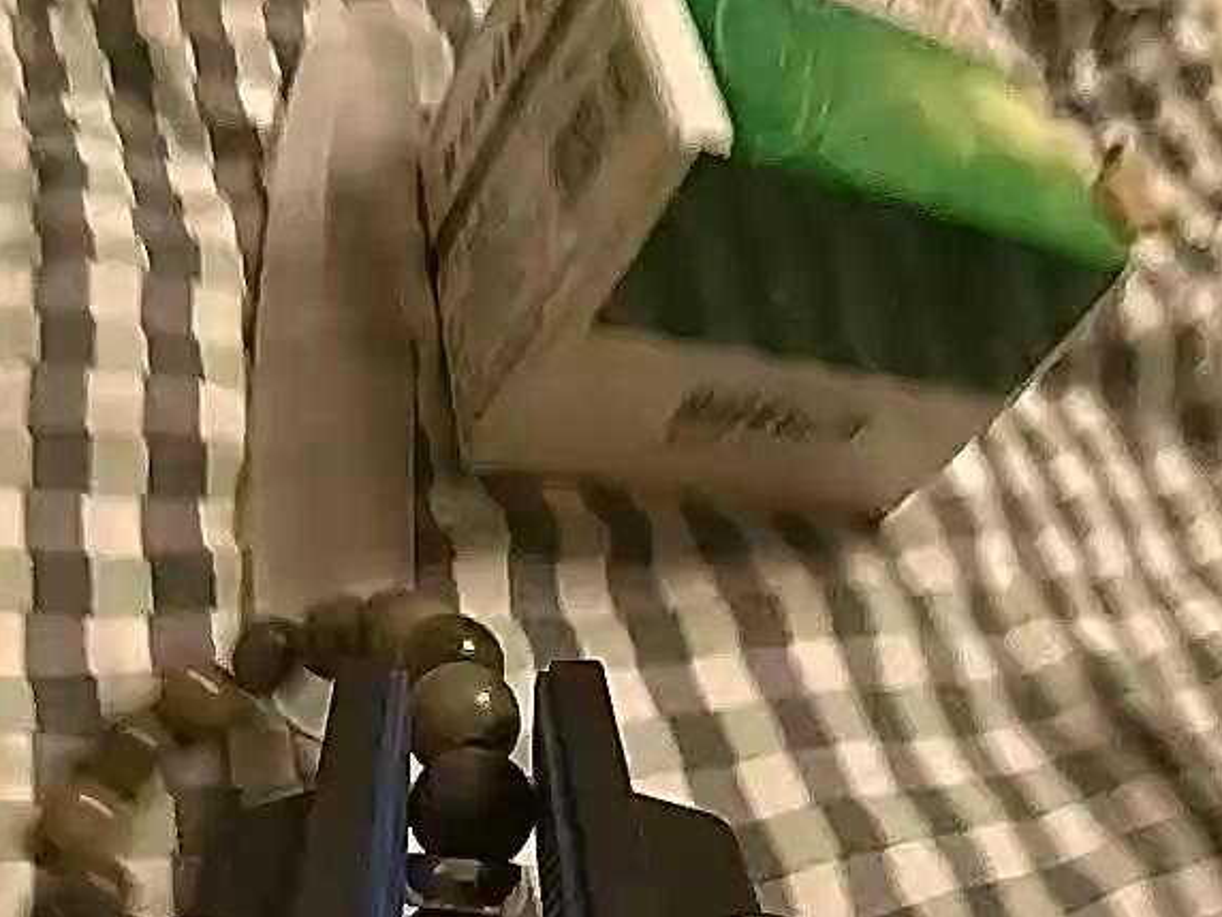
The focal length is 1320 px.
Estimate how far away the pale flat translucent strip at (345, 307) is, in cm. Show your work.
True size: about 2.9 cm
Edges: (257, 302), (428, 313)
Size in pixels = sqrt((428 - 257)^2 + (313 - 302)^2) = 171 px
Distance from the camera = focal length * true size / size in pixels = 1320 * 2.9 / 171 = 22.4 cm
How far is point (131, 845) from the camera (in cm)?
15.2
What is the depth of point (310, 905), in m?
0.080
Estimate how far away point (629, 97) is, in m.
0.177
